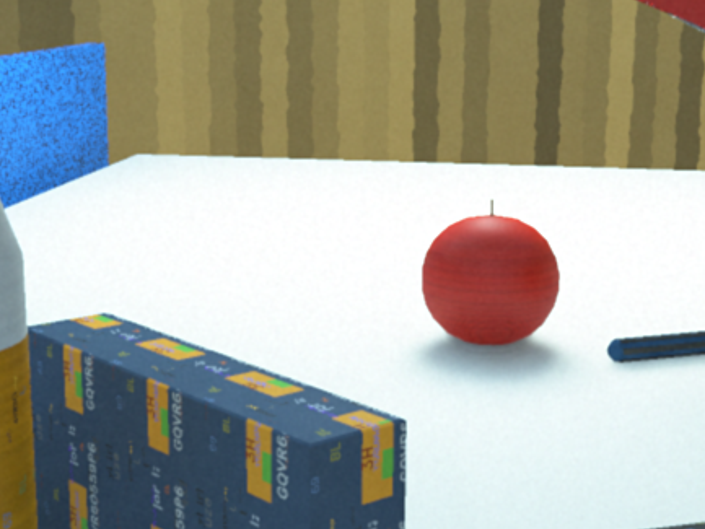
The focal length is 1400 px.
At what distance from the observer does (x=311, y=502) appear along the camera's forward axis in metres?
0.400

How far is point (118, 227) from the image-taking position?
1.211 m

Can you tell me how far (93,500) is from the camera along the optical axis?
498 mm

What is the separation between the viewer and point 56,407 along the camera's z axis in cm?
51.0

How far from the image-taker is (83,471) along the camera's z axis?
501mm

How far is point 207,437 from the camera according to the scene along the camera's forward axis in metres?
0.436

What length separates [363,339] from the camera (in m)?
0.850
